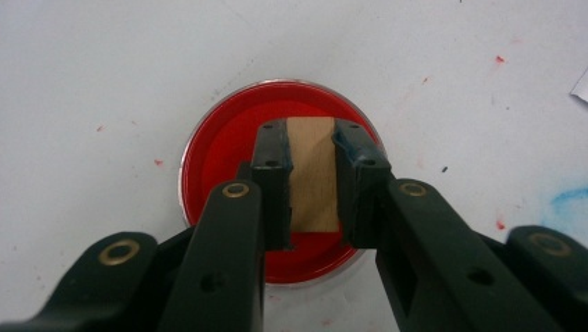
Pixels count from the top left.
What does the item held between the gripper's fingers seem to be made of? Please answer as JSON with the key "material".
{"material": "wood"}
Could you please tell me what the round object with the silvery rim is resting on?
A whitish surface
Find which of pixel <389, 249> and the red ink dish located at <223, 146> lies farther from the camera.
The red ink dish located at <223, 146>
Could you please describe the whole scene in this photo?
A dark two-fingered gripper is holding a light-brown block above a round red dish or lid with a silvery rim. The surface underneath is whitish and dotted with small red and dark marks. There is a blue smear near the right edge.
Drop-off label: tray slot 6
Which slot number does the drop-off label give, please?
Slot 6
